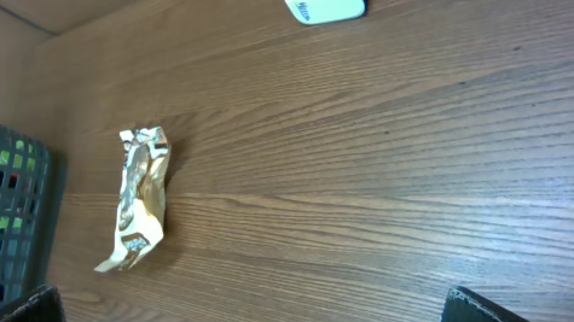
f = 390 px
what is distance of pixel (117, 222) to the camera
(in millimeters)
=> 545 mm, roughly.
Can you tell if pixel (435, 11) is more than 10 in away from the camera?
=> Yes.
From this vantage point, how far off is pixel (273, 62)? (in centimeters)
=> Estimated at 51.9 cm.
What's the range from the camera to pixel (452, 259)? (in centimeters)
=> Approximately 35.8 cm.
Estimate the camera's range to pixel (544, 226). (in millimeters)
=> Looks like 333 mm.
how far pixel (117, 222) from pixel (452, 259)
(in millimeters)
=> Estimated: 432 mm.
